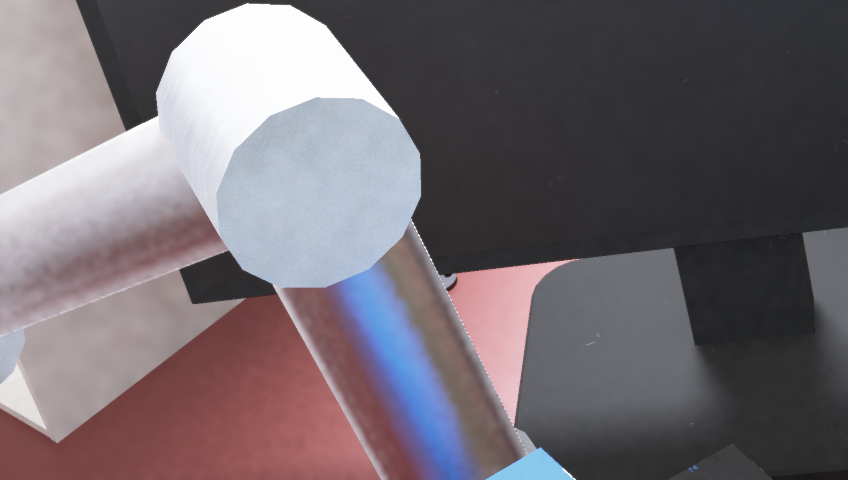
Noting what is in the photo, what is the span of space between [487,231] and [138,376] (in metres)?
0.232

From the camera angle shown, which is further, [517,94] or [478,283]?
[478,283]

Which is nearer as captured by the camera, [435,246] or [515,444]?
[515,444]

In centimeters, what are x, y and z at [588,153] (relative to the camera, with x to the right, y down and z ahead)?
(7.1, -3.7, 94.4)

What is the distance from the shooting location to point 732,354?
1.002 meters

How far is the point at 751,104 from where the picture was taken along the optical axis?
36.16 inches

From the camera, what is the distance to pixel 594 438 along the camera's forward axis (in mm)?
979

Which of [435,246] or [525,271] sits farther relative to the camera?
[525,271]

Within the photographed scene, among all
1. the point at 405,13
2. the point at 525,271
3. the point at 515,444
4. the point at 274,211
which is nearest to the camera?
the point at 274,211

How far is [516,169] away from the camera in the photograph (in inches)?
37.54

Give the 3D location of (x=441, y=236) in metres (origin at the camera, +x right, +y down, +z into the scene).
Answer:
(0.008, -0.002, 0.981)

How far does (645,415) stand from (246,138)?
1.296 ft

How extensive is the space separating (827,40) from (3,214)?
341mm

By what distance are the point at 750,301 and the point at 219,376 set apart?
0.275 metres

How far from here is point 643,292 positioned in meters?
1.055

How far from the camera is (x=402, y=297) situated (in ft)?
2.281

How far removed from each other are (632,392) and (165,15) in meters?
0.271

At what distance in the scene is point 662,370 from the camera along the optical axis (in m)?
1.005

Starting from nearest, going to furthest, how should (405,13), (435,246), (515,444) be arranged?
(515,444) < (405,13) < (435,246)

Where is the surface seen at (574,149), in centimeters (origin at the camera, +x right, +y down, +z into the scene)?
(6.5, -3.9, 94.3)

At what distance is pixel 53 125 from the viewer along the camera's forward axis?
1032 millimetres

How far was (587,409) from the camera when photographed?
3.266 ft

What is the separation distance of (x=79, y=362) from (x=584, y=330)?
250 mm
